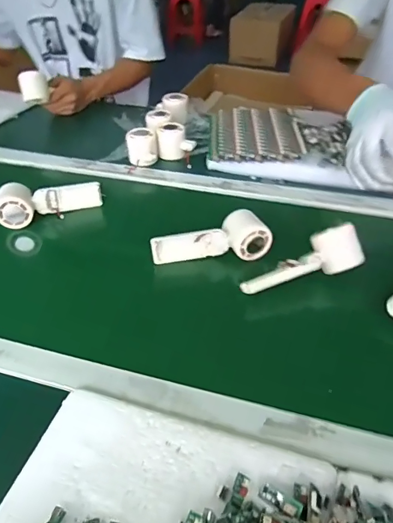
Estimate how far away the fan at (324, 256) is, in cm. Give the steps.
Opposite edges: (239, 285), (361, 245)
True size ~ 17.3 cm
Apparent size = sqrt((361 - 239)**2 + (285 - 245)**2) = 128 px
Focal length ~ 420 px
Depth = focal length * true size / apparent size = 420 * 17.3 / 128 = 56.8 cm
